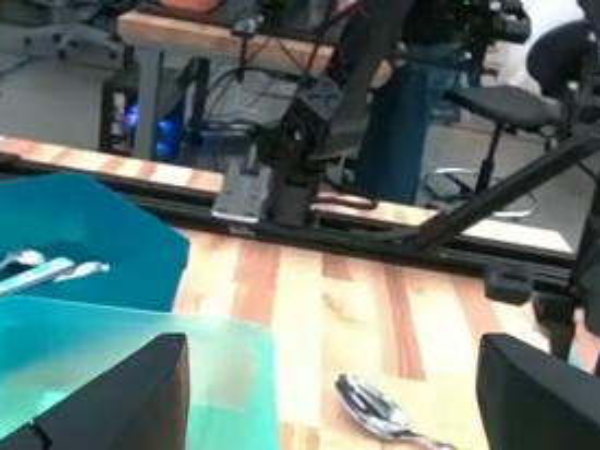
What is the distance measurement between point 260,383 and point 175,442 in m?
0.366

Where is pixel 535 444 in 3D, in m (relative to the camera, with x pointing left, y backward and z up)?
(-0.029, -0.088, -0.027)

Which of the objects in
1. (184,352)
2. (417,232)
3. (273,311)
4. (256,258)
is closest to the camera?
(184,352)

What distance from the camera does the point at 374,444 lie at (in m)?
0.487

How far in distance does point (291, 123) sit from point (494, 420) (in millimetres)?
641

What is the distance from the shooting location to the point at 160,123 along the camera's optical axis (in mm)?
2320

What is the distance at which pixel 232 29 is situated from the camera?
1.991m

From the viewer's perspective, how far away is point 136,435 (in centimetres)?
7.6

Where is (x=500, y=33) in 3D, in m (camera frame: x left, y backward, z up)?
(-0.528, -1.904, 0.503)

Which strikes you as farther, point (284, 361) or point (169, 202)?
point (169, 202)

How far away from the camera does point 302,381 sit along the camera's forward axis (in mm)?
539

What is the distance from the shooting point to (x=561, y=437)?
0.269 feet

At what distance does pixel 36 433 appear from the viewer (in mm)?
70

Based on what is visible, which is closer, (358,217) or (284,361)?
(284,361)

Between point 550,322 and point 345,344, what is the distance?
168 mm

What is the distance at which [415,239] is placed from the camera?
0.772 metres

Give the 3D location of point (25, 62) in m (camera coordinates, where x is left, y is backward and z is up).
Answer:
(1.669, -4.229, 0.983)

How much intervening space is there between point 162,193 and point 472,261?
35.1 centimetres

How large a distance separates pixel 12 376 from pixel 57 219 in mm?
227

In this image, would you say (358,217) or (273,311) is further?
(358,217)

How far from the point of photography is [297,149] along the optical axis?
0.733 m

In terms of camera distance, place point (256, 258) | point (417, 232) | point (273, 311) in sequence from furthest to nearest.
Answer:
point (417, 232), point (256, 258), point (273, 311)

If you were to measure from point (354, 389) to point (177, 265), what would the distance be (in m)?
0.171
